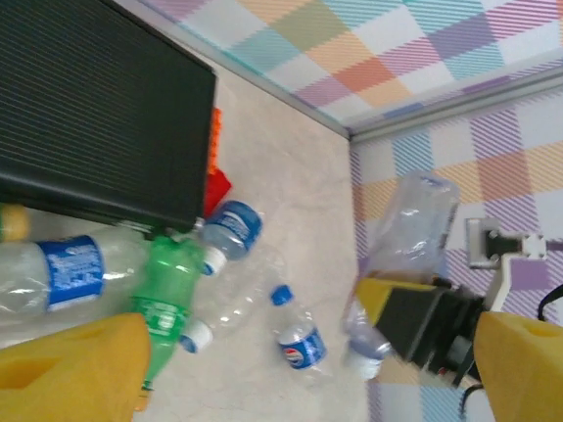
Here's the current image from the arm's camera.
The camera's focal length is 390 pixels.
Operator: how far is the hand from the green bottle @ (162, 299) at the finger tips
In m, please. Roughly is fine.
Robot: Approx. 0.31 m
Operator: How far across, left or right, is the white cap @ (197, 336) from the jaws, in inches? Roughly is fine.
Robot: Left 5 in
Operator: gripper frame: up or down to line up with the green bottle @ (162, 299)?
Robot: Down
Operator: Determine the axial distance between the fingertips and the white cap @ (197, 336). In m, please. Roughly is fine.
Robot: Approx. 0.22 m
